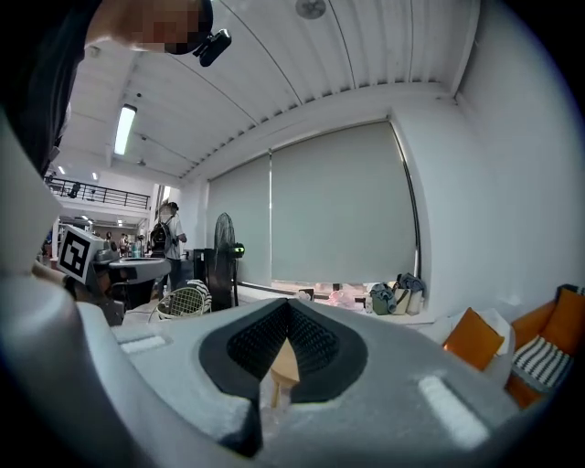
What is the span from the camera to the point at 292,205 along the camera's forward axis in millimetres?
1745

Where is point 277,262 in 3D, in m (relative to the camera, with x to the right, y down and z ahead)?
(-0.175, 0.405, 1.791)

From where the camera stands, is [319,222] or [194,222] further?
[194,222]

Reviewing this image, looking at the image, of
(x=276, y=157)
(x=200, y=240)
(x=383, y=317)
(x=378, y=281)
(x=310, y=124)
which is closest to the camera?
(x=383, y=317)

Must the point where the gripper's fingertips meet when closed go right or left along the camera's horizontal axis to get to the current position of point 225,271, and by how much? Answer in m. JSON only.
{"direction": "left", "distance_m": 0.872}

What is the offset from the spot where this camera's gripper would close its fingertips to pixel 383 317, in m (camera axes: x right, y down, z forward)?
(0.850, 0.726, 0.894)

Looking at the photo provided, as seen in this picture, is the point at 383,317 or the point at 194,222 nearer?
the point at 383,317

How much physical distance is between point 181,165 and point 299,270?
3262 millimetres

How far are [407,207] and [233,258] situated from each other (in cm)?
184.0

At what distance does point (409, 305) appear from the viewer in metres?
0.922

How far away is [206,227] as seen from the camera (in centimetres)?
258.1

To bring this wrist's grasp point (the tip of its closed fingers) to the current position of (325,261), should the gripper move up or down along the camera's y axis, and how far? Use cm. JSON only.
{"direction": "down", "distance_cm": 28.4}

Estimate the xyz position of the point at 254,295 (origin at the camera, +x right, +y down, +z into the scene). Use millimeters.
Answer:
(-492, 868, 1757)

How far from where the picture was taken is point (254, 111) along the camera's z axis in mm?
1506

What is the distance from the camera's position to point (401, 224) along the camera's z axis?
1.193 meters

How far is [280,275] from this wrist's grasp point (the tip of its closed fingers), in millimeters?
1738

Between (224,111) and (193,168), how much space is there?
1.772 meters

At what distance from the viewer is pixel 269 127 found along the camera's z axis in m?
1.676

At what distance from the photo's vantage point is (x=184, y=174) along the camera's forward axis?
2744 millimetres

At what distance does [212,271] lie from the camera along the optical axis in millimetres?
1618

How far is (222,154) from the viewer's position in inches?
83.06

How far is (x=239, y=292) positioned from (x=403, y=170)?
2629mm

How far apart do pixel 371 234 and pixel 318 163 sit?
106.6cm

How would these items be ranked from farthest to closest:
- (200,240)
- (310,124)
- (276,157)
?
(200,240)
(276,157)
(310,124)

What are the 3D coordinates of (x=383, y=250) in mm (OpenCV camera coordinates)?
(955, 194, 1263)

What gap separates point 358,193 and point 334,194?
276 mm

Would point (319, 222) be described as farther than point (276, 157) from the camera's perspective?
No
